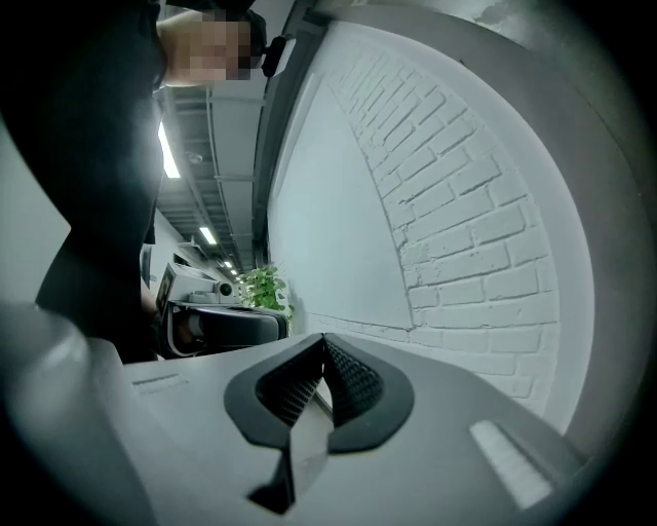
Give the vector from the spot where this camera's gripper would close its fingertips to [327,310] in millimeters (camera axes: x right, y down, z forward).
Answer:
(1, 255, 832)

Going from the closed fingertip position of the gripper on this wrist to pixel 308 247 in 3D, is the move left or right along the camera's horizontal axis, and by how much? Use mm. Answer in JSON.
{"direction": "left", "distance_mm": 146}

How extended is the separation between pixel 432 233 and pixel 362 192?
330 mm

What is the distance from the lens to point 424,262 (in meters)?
0.393

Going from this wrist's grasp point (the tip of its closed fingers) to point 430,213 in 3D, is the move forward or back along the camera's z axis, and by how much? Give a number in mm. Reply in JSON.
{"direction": "forward", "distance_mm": 255}

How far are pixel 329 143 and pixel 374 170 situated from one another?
0.455 metres

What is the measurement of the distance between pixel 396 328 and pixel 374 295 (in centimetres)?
14.8

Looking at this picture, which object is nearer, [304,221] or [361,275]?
[361,275]

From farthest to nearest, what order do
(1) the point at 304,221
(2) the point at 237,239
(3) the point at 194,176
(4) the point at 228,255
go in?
(4) the point at 228,255
(2) the point at 237,239
(3) the point at 194,176
(1) the point at 304,221

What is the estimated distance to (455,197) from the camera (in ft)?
0.979

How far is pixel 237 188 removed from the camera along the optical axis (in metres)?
2.196

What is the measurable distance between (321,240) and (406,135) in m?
0.685

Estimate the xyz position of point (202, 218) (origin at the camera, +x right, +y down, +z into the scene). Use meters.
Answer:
(-2.940, -1.001, 2.966)

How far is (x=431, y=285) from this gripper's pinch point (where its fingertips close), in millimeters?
397

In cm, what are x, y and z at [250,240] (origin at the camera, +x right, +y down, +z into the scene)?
(-215.9, -56.4, 401.6)

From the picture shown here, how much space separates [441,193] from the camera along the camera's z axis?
326 millimetres

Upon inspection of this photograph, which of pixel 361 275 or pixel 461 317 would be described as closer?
pixel 461 317

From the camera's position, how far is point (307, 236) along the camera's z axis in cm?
115.3

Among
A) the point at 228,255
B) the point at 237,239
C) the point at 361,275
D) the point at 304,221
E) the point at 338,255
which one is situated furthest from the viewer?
the point at 228,255

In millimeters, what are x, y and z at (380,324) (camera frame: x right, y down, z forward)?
(197, 242, 557)

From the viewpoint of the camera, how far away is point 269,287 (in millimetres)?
1426

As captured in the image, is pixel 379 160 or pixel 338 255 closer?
pixel 379 160

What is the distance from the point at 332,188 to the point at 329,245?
0.310 m

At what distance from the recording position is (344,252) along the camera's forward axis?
2.420 feet

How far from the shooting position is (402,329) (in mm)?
468

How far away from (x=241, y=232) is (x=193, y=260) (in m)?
2.168

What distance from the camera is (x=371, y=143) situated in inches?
19.91
